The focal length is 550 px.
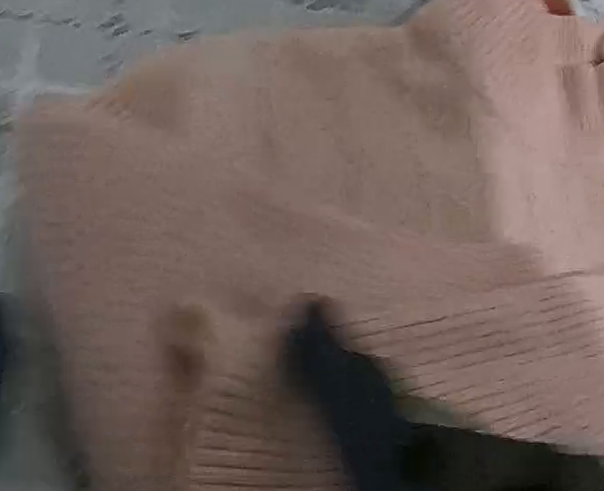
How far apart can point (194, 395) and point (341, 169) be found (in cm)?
7.1

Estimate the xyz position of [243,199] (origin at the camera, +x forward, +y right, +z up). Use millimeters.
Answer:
(123, -13, 10)

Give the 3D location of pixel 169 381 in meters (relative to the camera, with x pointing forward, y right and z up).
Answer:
(0.098, -0.023, -0.026)

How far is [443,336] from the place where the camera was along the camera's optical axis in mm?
123

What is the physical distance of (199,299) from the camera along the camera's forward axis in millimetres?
107

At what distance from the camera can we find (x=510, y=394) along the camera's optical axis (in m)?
0.120

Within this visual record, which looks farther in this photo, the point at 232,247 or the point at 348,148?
the point at 348,148

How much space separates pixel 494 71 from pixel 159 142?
4.52 inches

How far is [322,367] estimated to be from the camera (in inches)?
3.78

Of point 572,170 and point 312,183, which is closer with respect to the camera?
point 312,183

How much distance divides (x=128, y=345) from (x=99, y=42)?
0.341ft

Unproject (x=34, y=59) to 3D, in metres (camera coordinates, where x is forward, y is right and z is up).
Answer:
(0.144, -0.080, 0.056)

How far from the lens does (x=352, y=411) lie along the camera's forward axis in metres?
0.087

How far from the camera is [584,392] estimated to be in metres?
0.127

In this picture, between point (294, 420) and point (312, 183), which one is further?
point (312, 183)

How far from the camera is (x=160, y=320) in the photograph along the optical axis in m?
0.102

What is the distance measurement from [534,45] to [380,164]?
92mm

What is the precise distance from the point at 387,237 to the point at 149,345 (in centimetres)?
6.5

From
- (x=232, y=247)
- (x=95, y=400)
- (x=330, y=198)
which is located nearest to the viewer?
(x=95, y=400)

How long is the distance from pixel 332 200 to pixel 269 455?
0.213ft

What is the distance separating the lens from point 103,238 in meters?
0.106

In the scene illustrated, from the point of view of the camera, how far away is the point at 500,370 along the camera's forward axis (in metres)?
0.123

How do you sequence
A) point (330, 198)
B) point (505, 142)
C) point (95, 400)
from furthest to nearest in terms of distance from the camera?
point (505, 142) → point (330, 198) → point (95, 400)
